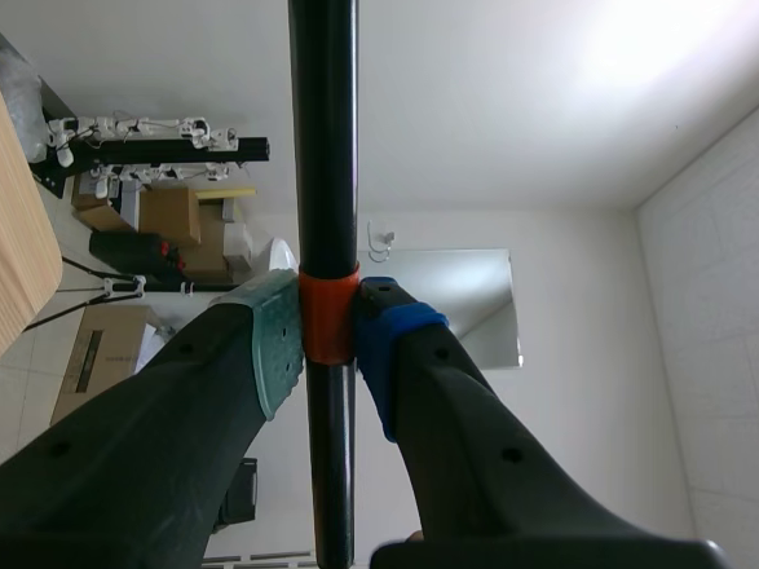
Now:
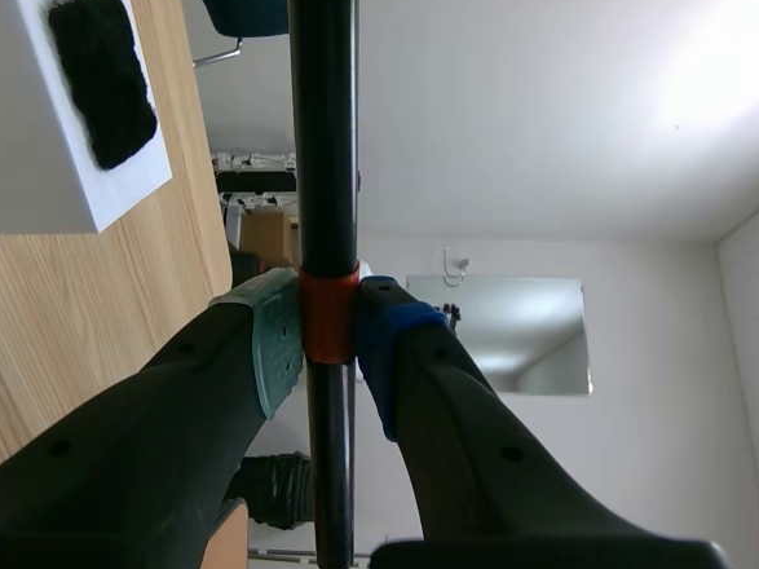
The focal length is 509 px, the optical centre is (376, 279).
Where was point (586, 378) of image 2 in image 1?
[516, 349]
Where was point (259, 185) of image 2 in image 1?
[154, 156]
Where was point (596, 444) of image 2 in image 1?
[528, 415]
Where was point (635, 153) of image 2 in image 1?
[560, 115]
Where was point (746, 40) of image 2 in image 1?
out of view
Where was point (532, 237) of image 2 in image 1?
[458, 207]
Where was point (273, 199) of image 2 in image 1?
[172, 172]
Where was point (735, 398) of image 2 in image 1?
[655, 360]
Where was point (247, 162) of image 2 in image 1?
[134, 128]
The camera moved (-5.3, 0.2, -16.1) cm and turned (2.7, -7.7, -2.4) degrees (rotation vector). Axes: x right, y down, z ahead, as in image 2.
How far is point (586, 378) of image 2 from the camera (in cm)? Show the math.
Same point in image 1: (516, 349)
Lens distortion: small
Corrected for the turn = (516, 349) rotated by (-2.7, 7.7, 2.4) degrees = (591, 385)
Disparity in y = 385 - 378 = 7 px, too small to triangulate
Depth by eye: about 259.1 cm
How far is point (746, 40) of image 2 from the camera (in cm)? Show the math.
Same point in image 1: out of view, so can't triangulate
Depth by eye: about 146.9 cm
